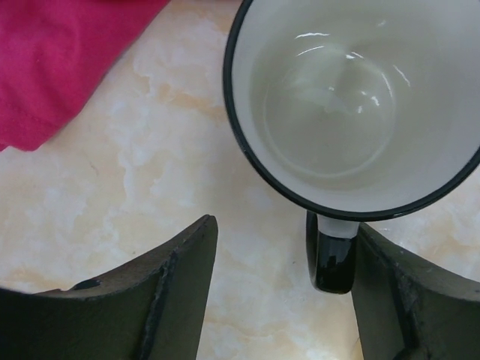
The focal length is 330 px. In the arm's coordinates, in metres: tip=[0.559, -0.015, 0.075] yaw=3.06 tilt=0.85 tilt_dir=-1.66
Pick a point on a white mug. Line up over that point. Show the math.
White mug: pixel (367, 80)
Going straight down, the gripper lands at: (278, 210)
Gap right in the picture ≈ 0.043 m
Gap up in the picture ≈ 0.068 m
Picture right, in the arm's axes = (cos(yaw), sin(yaw)) = (cos(3.06), sin(3.06)) = (-0.997, 0.082)
Picture up, in the arm's axes = (-sin(yaw), cos(yaw)) = (-0.082, -0.997)
Move = gap right × picture right + gap up × picture up = 0.043 × (-0.997, 0.082) + 0.068 × (-0.082, -0.997) = (-0.048, -0.064) m
Target = tip + move = (0.559, -0.015) + (-0.048, -0.064) = (0.511, -0.079) m
Distance to move = √((-0.048)² + (-0.064)²) = 0.080 m
Lined up before moving (within 0.02 m)? 0.080 ≥ 0.02, so no
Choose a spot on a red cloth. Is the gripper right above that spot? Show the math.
Red cloth: pixel (40, 48)
Going straight down, the gripper lands at: (278, 210)
Gap right in the picture ≈ -0.129 m
Gap up in the picture ≈ 0.089 m
Picture right, in the arm's axes = (cos(yaw), sin(yaw)) = (cos(3.06), sin(3.06)) = (-0.997, 0.082)
Picture up, in the arm's axes = (-sin(yaw), cos(yaw)) = (-0.082, -0.997)
Move = gap right × picture right + gap up × picture up = -0.129 × (-0.997, 0.082) + 0.089 × (-0.082, -0.997) = (0.121, -0.099) m
Target = tip + move = (0.559, -0.015) + (0.121, -0.099) = (0.680, -0.114) m
Distance to move = √(0.121² + (-0.099)²) = 0.156 m
Lined up (within 0.02 m)? 0.156 ≥ 0.02, so no
